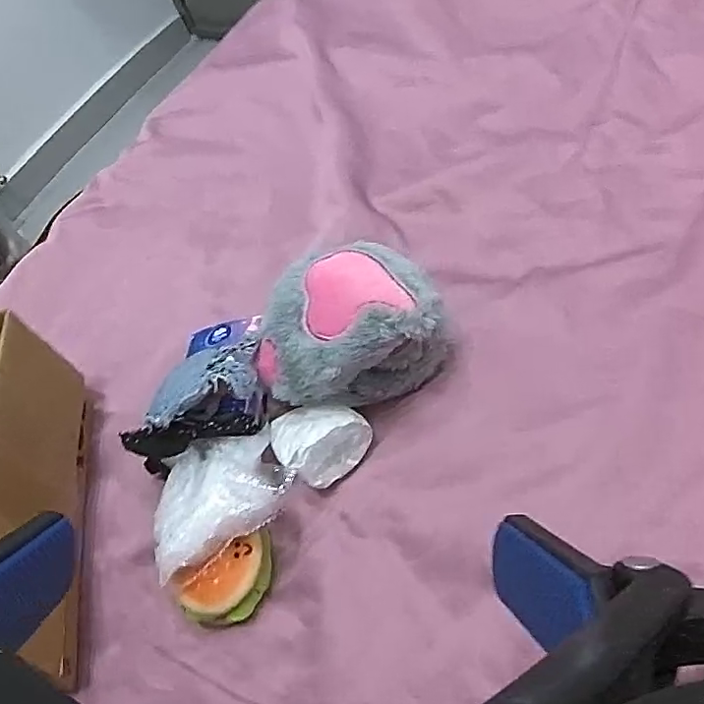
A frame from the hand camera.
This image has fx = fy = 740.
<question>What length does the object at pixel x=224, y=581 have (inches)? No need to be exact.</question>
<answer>2</answer>
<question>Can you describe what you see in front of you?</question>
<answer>A small pile of items, including a fluffy grey thing with pink patches, clear plastic wrapping, something white and crumpled, and a round orange and green object with a face, sits on a pink sheet beside a cardboard box.</answer>
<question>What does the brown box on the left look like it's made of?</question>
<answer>Cardboard.</answer>
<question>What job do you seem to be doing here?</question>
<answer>Possibly picking up the items on the pink sheet and putting them in the box.</answer>
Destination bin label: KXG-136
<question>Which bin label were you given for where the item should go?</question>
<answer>KXG-136</answer>
